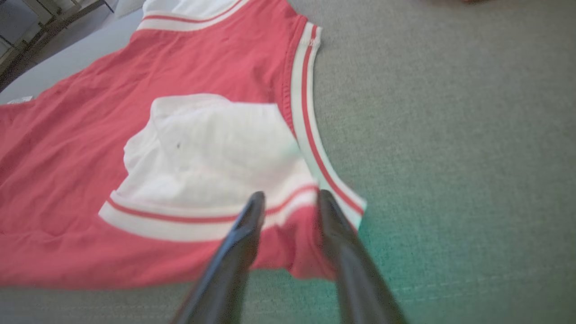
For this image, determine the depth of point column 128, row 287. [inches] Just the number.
5.7
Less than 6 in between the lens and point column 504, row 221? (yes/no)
yes
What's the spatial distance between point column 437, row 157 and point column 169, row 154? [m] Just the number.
0.159
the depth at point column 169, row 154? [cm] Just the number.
14.1
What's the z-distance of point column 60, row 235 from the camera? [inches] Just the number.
6.7
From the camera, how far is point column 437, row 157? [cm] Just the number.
12.0
